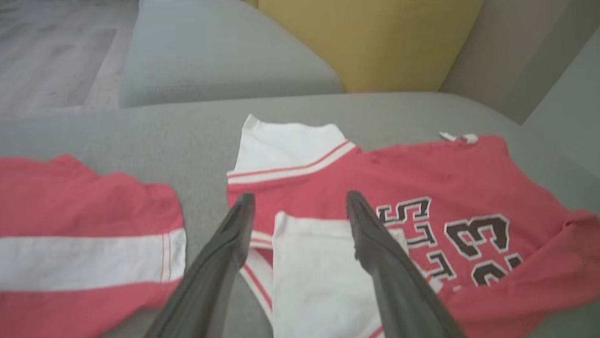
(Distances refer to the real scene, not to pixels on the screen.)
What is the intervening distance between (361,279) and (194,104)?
1.130ft

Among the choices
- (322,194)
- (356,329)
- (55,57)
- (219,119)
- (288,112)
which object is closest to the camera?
(356,329)

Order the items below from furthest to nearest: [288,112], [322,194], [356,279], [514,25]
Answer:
[514,25] → [288,112] → [322,194] → [356,279]

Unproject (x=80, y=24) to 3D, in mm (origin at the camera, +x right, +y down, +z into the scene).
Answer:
(-1714, -1133, 1784)

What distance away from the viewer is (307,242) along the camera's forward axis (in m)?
0.194

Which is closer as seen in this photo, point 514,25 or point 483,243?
point 483,243

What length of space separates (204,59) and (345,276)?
0.577 meters

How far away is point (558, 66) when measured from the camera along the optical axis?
64.5 centimetres

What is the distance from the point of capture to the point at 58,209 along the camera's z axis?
17.2 cm

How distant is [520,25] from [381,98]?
0.449 meters

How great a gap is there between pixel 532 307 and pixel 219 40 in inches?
30.46

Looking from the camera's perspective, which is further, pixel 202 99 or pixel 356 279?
pixel 202 99

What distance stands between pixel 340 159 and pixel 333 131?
0.192 ft

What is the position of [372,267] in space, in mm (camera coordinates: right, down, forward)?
(24, 32, 76)

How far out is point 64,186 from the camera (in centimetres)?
19.5

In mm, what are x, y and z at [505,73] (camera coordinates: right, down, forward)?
(553, -258, 625)

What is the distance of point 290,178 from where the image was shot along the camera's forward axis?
252 mm

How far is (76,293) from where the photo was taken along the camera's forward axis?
147 millimetres

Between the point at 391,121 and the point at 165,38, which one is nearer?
the point at 391,121

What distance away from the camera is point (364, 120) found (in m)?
0.390

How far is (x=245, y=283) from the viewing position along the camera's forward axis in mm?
179

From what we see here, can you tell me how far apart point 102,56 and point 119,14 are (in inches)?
45.43

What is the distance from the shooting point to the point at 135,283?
0.524ft
